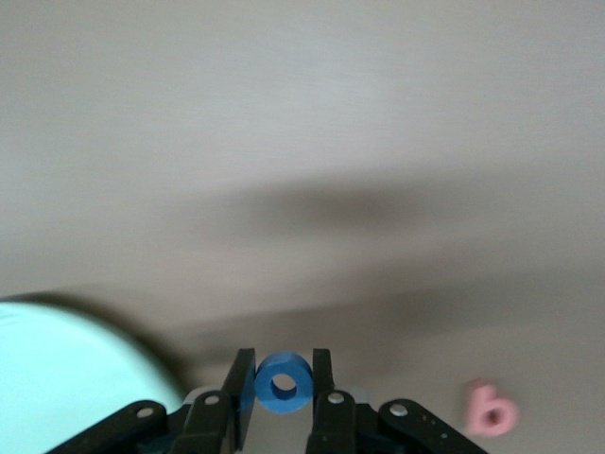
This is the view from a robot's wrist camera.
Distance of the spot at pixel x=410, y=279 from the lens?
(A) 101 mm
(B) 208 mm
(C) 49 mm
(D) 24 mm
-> B
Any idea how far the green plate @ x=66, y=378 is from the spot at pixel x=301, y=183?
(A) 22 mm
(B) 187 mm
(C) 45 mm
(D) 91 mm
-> B
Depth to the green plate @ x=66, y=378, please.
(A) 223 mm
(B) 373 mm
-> A
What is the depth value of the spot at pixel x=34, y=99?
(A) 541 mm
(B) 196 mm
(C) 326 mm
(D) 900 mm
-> B
